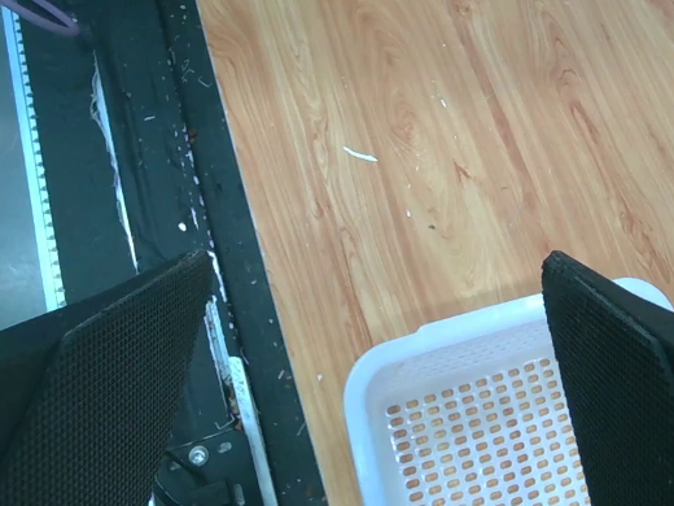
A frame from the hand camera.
Only counting the approach direction, the basket at (456,414) is forward of the fingertip plane by 77 millimetres.
To line up with the basket at (456,414), the gripper must shift right.
